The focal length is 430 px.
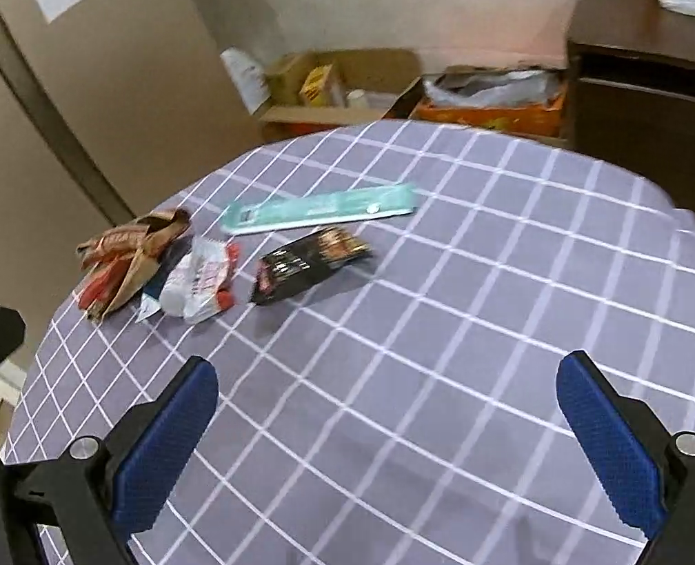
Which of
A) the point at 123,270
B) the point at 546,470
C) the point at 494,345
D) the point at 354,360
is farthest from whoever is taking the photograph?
the point at 123,270

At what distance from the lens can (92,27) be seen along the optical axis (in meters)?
0.662

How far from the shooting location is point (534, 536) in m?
0.153

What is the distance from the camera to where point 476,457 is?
0.185 m

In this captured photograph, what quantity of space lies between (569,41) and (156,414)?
65.8 centimetres

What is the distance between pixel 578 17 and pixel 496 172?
1.628 ft

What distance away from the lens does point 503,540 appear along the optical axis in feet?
0.516

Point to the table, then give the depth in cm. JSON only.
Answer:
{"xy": [455, 296], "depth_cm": 24.1}

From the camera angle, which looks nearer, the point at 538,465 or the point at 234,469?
the point at 538,465

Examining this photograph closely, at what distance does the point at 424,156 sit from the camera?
320 millimetres

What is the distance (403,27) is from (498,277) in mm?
1092

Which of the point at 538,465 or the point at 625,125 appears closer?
the point at 538,465

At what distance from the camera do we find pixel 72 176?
2.468ft

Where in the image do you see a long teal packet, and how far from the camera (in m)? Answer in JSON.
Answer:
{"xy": [317, 213], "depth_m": 0.314}

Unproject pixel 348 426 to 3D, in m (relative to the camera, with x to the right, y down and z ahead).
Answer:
(-0.001, 0.076, 0.217)

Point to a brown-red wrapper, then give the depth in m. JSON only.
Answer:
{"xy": [131, 261], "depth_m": 0.295}

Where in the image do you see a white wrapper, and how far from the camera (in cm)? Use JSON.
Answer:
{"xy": [200, 282], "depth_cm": 29.8}

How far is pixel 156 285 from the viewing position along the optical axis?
310 mm

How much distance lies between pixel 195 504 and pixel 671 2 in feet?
2.995

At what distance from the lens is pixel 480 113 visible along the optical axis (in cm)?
89.2

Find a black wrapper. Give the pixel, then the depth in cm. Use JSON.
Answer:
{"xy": [310, 265], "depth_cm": 27.1}

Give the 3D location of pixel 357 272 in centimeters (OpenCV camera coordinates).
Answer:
(0.6, -0.6, 27.5)
